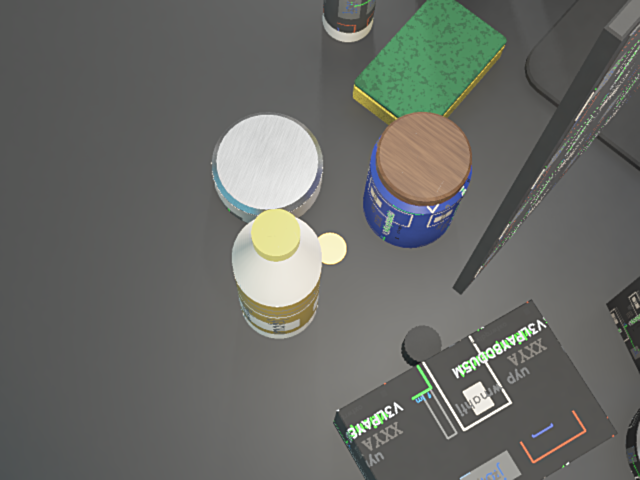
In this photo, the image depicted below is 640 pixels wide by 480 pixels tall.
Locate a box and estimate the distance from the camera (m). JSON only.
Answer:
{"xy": [479, 410], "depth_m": 0.717}

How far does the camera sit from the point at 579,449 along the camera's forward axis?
2.332 feet

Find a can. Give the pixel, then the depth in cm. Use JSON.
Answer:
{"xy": [267, 166], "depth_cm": 80.0}

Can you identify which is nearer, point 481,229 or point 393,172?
point 393,172

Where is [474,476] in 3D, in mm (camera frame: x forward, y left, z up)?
(704, -103, -158)

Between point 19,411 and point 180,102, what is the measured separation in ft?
0.892

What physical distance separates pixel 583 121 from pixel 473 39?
350 mm

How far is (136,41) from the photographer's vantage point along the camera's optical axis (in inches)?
34.13

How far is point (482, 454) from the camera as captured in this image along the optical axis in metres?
0.708

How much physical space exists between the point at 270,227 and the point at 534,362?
0.219 m

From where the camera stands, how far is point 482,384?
72.2 cm

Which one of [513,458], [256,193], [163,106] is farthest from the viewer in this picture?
[163,106]

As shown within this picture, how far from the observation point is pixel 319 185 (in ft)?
2.659

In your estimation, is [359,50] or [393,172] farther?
[359,50]

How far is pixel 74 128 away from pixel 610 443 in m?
0.481

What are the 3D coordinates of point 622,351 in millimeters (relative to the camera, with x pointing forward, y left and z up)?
(801, -230, -85)

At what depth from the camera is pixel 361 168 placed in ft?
2.753

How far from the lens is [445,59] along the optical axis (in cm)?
83.6

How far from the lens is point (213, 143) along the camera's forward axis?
33.16 inches
